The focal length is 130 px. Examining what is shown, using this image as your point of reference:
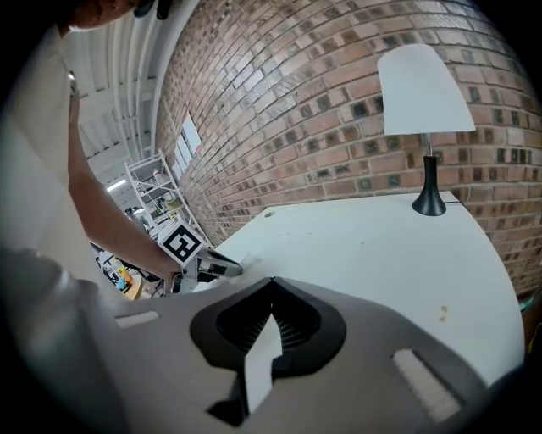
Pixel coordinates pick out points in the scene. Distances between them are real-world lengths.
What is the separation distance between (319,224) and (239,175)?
59.4 cm

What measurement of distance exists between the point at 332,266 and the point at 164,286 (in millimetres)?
353

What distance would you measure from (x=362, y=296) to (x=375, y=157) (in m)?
0.402

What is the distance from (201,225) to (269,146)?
6.533ft

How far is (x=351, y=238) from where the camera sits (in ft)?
0.879

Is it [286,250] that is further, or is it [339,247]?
[286,250]

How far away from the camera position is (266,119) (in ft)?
1.547

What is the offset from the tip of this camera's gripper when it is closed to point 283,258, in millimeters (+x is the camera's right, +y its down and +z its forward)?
(36, 53, 205)

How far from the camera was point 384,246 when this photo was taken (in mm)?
206

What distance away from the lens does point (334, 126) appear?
0.348 meters

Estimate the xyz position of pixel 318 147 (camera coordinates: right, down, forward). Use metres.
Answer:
(0.169, -0.253, 0.420)

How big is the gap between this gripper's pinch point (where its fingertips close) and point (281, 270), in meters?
0.184

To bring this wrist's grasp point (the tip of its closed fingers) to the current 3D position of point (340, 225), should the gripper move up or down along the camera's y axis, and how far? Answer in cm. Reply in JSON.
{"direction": "up", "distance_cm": 2.8}

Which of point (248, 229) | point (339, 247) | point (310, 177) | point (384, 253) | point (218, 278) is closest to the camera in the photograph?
point (384, 253)

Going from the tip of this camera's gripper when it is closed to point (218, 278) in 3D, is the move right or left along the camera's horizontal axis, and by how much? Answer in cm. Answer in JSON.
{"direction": "left", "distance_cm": 13.6}

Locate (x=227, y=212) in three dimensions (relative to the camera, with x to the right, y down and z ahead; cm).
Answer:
(-40.6, -3.5, 112.8)

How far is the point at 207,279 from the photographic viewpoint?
0.270m

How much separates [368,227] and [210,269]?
382 millimetres

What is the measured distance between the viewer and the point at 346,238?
27.6 cm

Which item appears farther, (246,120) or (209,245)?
(209,245)

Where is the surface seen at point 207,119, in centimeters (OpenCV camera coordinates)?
(-42.6, -63.3, 66.9)

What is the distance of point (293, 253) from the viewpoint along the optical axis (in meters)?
0.312

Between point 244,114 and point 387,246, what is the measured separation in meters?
0.727

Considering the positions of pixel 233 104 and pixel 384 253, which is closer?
pixel 384 253

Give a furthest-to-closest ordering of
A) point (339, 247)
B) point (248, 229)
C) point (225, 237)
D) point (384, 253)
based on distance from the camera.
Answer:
point (225, 237), point (248, 229), point (339, 247), point (384, 253)

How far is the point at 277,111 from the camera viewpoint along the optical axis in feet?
1.398

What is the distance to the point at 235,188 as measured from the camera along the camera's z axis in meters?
0.868
